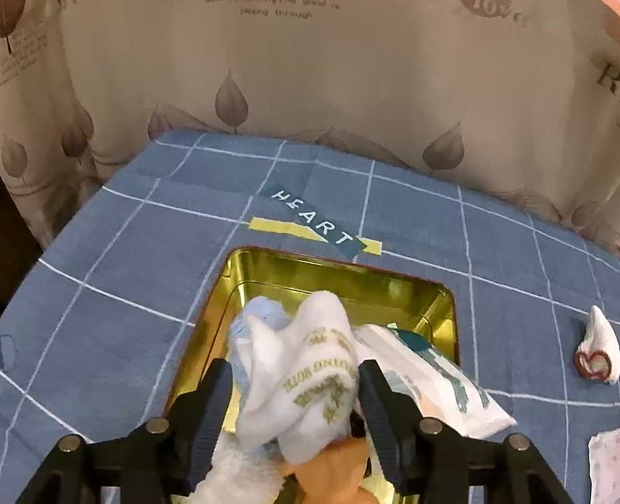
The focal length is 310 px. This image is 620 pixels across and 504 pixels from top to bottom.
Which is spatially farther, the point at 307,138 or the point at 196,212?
the point at 307,138

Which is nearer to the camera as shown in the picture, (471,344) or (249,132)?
(471,344)

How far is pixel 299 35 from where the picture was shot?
0.945 ft

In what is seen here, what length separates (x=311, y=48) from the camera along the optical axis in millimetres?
301

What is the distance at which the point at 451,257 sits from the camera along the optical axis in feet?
1.02

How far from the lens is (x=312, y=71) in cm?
32.6

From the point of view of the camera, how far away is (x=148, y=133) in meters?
0.45

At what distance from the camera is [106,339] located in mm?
216

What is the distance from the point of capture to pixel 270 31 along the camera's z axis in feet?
0.95

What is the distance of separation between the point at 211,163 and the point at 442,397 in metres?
0.37

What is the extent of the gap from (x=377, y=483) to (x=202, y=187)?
0.35m

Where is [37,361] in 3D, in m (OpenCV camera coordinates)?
(-0.245, 0.092, 0.186)

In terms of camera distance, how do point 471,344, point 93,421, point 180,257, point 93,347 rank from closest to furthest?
point 93,421
point 93,347
point 471,344
point 180,257

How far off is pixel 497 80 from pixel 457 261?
22.4cm

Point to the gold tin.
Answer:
[443,310]

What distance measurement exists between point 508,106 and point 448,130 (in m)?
0.09

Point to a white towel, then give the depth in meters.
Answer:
(314, 378), 0.110 meters

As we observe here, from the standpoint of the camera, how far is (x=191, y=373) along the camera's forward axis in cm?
17.8

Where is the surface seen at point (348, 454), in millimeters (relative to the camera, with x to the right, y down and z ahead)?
(20, 99, 130)
